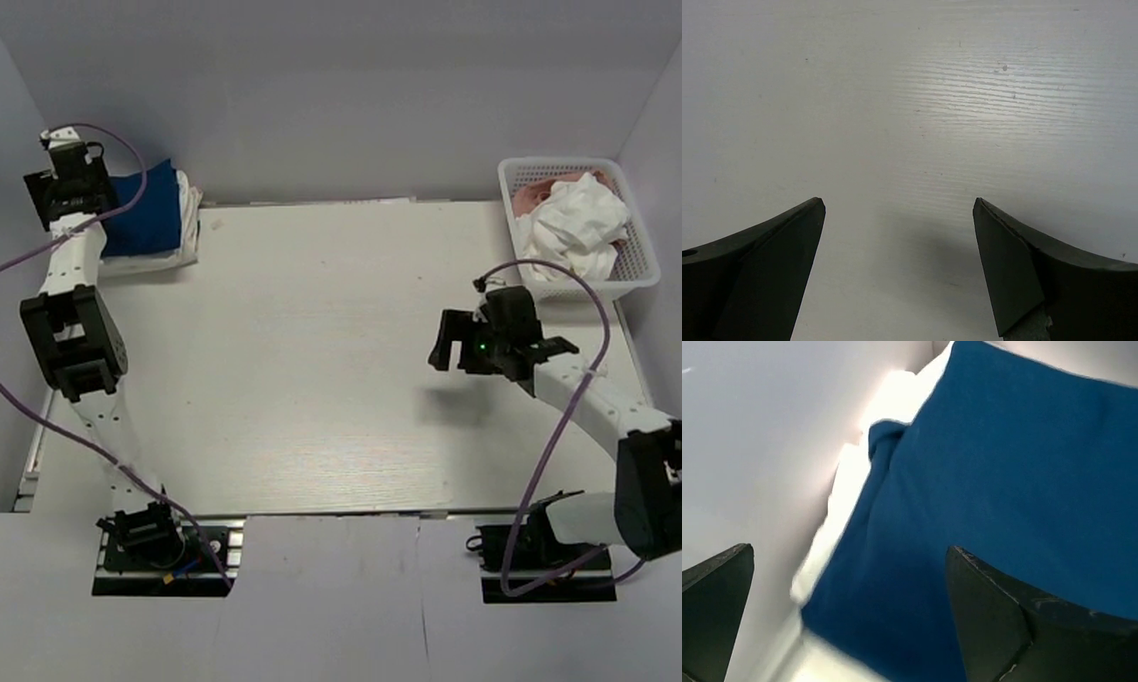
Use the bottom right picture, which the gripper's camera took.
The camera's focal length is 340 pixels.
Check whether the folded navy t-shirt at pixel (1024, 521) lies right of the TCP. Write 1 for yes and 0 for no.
1
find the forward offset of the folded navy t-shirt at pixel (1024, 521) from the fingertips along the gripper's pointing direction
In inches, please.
2.1 in
